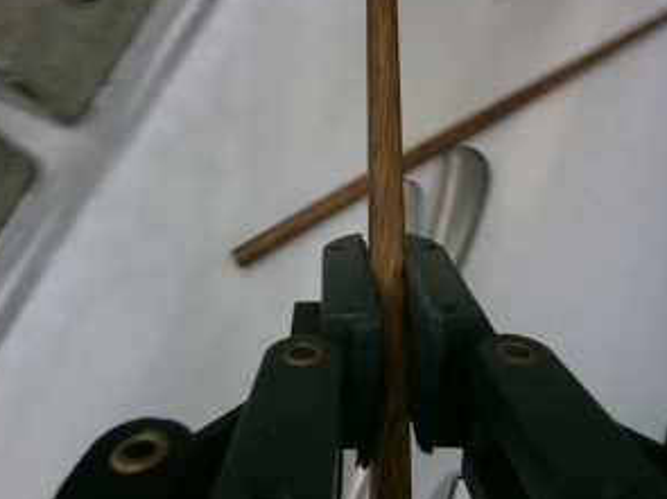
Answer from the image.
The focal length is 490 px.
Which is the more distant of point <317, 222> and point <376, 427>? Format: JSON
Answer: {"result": "point <317, 222>"}
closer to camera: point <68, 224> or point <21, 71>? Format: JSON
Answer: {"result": "point <21, 71>"}
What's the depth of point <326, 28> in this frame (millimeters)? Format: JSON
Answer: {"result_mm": 208}
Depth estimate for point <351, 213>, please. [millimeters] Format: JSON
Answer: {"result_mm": 188}
